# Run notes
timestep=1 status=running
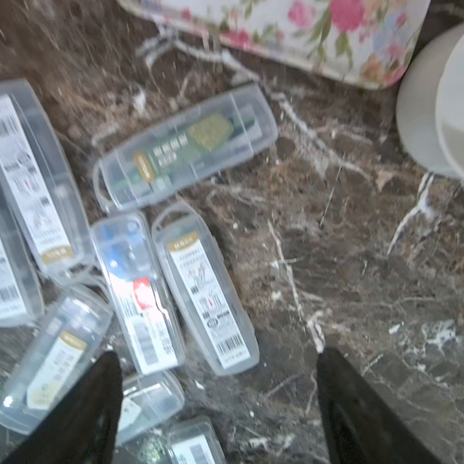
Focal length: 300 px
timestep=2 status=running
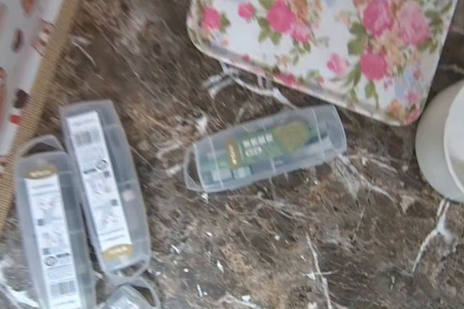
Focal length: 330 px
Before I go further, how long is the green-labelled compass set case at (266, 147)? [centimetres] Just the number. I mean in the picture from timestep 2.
14.2
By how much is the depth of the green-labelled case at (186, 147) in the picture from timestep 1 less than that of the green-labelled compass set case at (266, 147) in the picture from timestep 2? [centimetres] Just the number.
6.4
